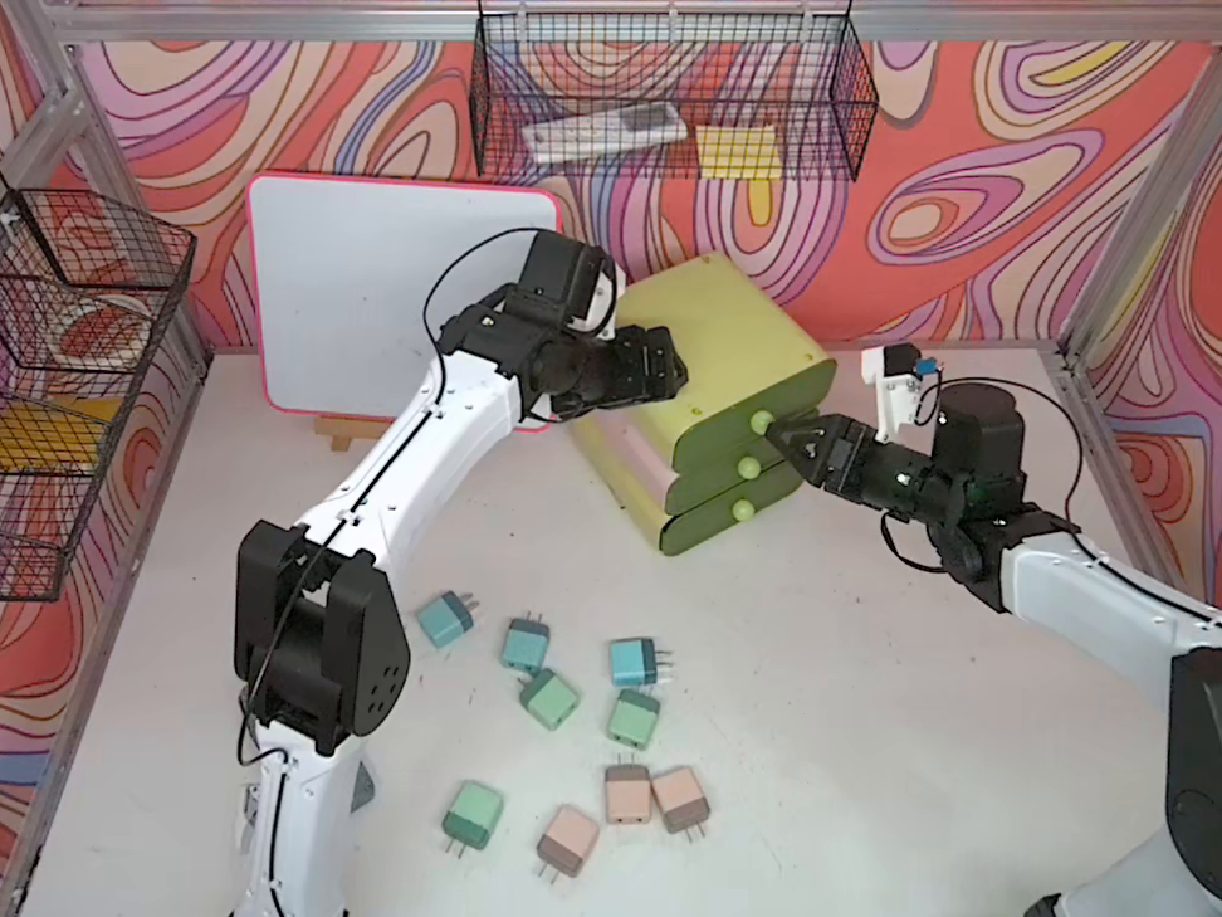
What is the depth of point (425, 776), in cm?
87.2
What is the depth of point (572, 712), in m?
0.91
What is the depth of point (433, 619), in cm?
96.3
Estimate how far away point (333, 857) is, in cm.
64.5
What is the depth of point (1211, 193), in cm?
100.4
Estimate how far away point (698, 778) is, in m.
0.86
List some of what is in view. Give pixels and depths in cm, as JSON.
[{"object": "grey remote in back basket", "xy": [653, 120], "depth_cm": 89.7}, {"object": "yellow sponge in back basket", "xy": [726, 144], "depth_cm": 92.0}, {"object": "yellow item in left basket", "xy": [22, 438], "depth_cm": 73.2}]
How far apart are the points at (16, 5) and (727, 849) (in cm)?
102.8
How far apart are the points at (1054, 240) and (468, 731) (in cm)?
90.7
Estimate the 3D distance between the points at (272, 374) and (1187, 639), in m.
0.93
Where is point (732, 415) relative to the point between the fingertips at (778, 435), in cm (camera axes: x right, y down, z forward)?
-4.6, -1.9, -1.0
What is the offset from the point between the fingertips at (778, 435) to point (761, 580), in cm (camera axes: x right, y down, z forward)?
0.8, 16.0, 13.8
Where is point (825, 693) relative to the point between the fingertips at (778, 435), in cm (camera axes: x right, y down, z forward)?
5.5, 25.8, 4.2
